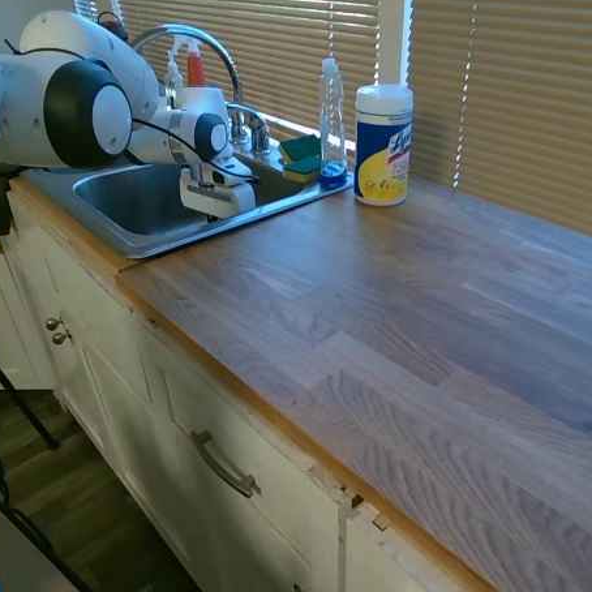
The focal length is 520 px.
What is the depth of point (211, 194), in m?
1.041
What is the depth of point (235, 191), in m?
0.979
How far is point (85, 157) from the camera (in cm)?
50.6
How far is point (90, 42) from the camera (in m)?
0.562
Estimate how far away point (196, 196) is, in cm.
107.4
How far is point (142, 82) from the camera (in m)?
0.647
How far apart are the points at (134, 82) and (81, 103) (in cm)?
17.0
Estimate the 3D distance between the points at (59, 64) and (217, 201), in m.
0.538
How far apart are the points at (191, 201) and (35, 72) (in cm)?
61.0
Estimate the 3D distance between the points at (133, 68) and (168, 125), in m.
0.251
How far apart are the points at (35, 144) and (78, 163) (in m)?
0.040
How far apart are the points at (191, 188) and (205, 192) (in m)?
0.049
